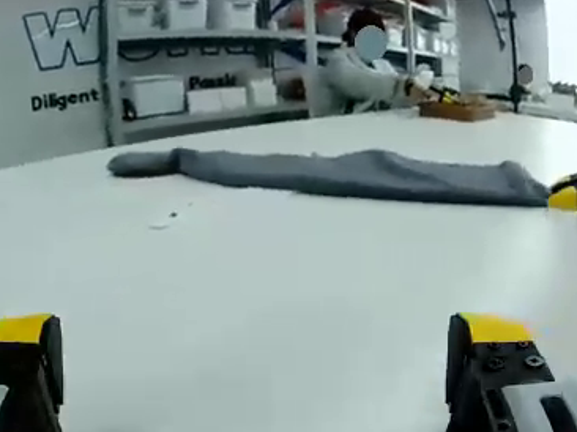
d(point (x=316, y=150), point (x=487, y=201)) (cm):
39.1
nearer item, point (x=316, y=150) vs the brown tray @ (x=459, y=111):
point (x=316, y=150)
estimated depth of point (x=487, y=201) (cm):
37.0
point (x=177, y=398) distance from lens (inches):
5.7
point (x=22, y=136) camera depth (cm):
178.7
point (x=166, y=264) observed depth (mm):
270
